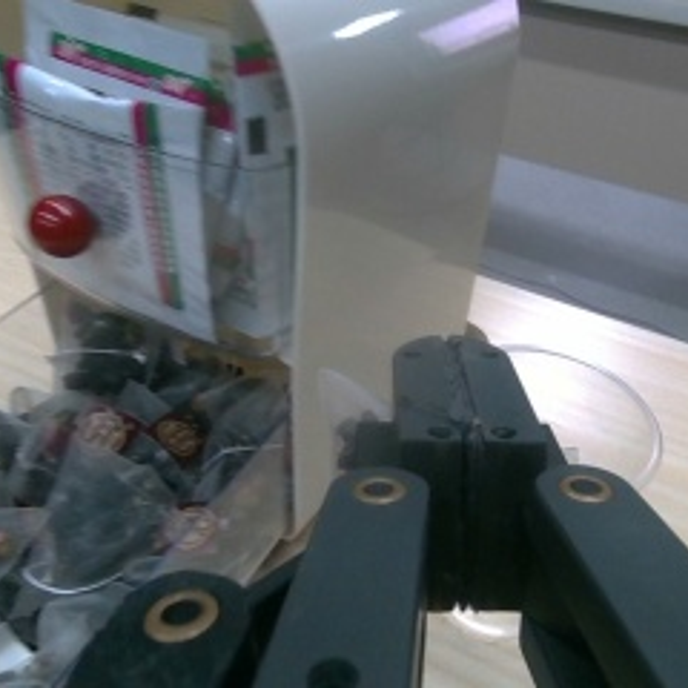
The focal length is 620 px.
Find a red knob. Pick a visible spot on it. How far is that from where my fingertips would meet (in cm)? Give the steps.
Where the fingertips would meet: pixel (434, 391), depth ≈ 11.2 cm
Red knob: pixel (58, 219), depth ≈ 16.8 cm
Forward = object depth − fingertip depth = 16.8 − 11.2 = 5.6 cm
Right of the fingertips ≈ -9.7 cm
Down from the fingertips ≈ -4.3 cm
Straight-line distance = √(forward² + right² + down²) = √(5.6² + (-9.7)² + (-4.3)²) = 12.0 cm
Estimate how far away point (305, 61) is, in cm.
14.0
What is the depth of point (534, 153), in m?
1.475
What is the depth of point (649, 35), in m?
1.250
